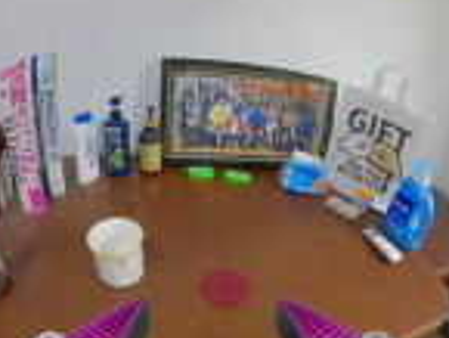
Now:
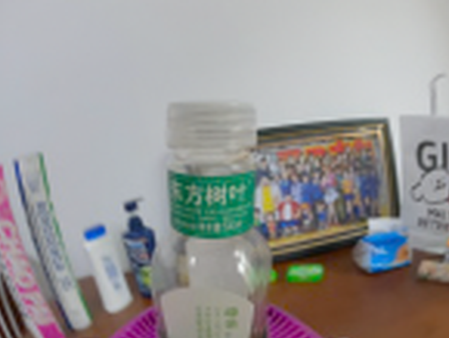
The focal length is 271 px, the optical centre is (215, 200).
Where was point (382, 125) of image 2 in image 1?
[330, 86]
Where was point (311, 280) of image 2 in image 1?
[241, 183]
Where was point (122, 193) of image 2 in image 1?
[110, 90]
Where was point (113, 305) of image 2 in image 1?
[85, 178]
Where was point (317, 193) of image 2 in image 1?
[260, 121]
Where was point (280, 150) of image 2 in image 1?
[239, 81]
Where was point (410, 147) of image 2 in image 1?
[346, 109]
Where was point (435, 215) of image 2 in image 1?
[353, 166]
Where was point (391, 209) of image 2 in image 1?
[320, 151]
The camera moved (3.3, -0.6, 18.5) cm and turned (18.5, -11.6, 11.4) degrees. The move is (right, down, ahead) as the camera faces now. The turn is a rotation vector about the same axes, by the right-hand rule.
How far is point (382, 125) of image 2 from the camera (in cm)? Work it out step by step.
In image 1: (330, 86)
Lens distortion: too large to triangulate
Depth ≈ 65.4 cm
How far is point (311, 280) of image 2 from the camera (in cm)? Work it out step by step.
In image 1: (241, 183)
Lens distortion: too large to triangulate
Depth ≈ 56.3 cm
